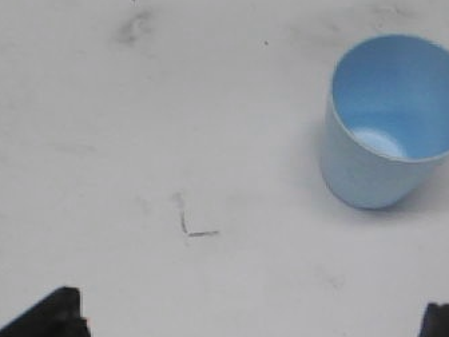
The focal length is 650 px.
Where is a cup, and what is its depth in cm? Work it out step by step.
Position in the image: (400, 96)
Endpoints: (325, 178), (447, 52)
Span in pixels = sqrt((447 - 325)**2 + (178 - 52)**2) = 175 px
Real span ~ 9.5 cm
Distance from the camera = focal length * real span / span in pixels = 650 * 9.5 / 175 = 35.3 cm
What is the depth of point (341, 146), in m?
0.331
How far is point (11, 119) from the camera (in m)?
0.389
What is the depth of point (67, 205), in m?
0.369
